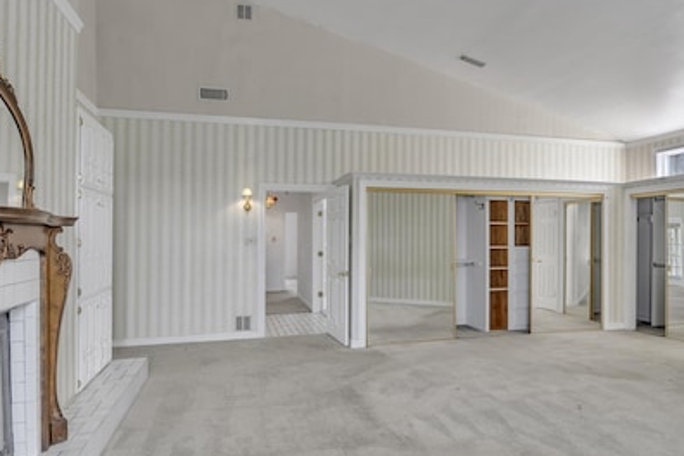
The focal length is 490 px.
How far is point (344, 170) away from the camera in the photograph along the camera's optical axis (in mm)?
7127

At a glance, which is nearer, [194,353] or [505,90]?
[194,353]

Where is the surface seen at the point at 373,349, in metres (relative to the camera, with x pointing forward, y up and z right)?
(5.75, -1.45, 0.39)

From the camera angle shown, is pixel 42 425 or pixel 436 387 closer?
pixel 42 425

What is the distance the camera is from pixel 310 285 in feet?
29.8

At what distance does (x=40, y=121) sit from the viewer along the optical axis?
9.92 ft

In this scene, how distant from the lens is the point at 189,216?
6445 millimetres

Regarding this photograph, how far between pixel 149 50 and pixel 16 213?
452 cm

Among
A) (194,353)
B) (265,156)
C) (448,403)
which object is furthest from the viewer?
(265,156)

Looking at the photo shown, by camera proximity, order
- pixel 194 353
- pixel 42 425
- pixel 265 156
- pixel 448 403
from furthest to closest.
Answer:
pixel 265 156, pixel 194 353, pixel 448 403, pixel 42 425

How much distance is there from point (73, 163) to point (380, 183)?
342cm

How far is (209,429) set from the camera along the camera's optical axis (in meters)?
3.39

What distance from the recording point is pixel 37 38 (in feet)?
9.86

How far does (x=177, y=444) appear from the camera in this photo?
10.3 ft

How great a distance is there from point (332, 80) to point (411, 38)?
1226mm

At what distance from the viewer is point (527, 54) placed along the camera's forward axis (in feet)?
20.4

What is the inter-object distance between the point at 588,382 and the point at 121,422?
154 inches

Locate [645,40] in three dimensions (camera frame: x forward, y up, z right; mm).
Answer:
(5269, 2017, 3285)

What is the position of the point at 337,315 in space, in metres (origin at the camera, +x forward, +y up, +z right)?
(6.37, -1.14, -0.04)

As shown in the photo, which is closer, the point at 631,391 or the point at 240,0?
the point at 631,391

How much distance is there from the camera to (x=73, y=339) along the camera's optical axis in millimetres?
3509

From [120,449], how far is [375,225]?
22.2 feet

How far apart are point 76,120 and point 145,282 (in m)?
2.97
